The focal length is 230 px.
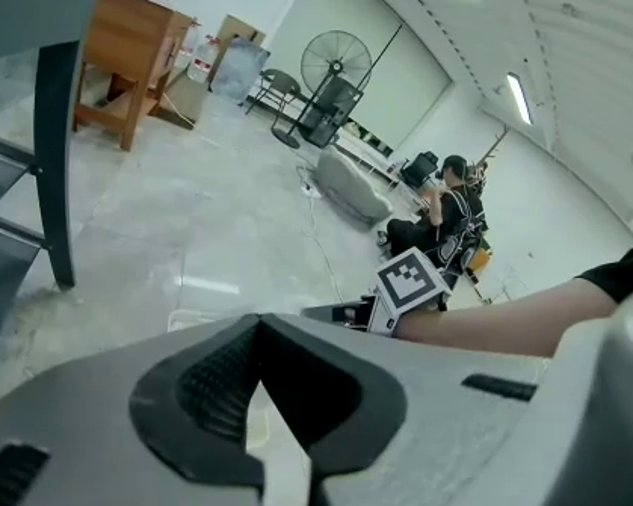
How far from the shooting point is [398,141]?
4.688m

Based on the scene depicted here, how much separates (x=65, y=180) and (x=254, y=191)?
4.048 ft

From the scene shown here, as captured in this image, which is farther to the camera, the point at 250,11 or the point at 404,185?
the point at 404,185

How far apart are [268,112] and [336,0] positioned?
206.4 centimetres

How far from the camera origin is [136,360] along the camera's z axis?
65mm

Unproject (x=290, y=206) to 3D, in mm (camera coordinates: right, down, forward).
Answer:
(-179, -336, 1632)

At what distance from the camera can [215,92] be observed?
2254 millimetres

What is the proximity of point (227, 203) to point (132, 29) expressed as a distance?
0.986 meters

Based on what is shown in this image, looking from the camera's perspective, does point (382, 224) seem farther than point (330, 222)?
Yes

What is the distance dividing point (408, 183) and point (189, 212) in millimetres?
5115

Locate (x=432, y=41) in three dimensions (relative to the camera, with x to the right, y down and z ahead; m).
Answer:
(2.388, -3.552, 3.017)

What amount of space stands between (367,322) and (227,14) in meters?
3.704

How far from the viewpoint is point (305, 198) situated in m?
1.878

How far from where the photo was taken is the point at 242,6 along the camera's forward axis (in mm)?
1827

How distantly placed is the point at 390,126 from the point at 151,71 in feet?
15.450

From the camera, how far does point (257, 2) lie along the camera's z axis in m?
1.850

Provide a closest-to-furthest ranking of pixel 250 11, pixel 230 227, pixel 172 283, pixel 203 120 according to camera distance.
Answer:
1. pixel 172 283
2. pixel 230 227
3. pixel 203 120
4. pixel 250 11

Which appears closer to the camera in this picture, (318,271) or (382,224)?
(318,271)

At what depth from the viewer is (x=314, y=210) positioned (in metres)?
1.838

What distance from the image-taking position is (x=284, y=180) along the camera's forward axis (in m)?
1.840

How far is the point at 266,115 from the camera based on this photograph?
9.637 ft

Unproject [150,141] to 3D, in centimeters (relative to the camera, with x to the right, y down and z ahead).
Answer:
(-97.8, -65.0, 101.5)

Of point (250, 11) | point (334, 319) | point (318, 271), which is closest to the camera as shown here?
point (334, 319)
